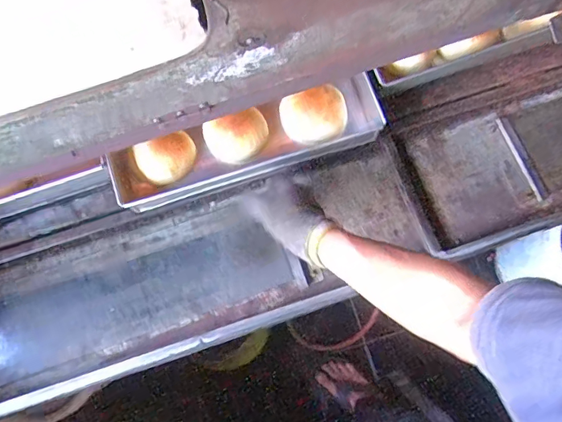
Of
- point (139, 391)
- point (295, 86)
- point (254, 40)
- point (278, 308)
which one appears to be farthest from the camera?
point (139, 391)

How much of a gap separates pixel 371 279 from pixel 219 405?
0.929 meters

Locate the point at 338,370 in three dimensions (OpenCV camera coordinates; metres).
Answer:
(0.164, 0.456, 1.282)

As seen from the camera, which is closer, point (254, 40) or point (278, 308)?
point (254, 40)

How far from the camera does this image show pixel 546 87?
774mm

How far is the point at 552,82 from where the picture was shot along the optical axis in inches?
29.96

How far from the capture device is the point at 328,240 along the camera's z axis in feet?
1.730

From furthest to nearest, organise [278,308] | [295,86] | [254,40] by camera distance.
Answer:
[278,308] > [295,86] > [254,40]

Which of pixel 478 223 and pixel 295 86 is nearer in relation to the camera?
pixel 295 86

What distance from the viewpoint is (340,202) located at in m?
0.732

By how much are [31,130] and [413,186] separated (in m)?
0.550

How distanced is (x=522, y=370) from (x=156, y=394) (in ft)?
3.692

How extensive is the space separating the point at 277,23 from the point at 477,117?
1.702 ft

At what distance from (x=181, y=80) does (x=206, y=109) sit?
0.236 ft

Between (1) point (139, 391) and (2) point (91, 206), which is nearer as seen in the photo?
(2) point (91, 206)

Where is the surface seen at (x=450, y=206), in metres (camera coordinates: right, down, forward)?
(0.276, -0.008, 0.733)

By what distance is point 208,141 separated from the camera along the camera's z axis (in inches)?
28.06

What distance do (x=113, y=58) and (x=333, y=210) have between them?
447 millimetres

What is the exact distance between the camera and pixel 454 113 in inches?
29.75

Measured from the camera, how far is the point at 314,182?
0.730 m

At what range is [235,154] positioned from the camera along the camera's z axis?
0.708 metres

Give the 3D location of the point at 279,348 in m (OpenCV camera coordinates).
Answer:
(-0.005, 0.398, 1.299)

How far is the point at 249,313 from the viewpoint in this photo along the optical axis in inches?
27.61
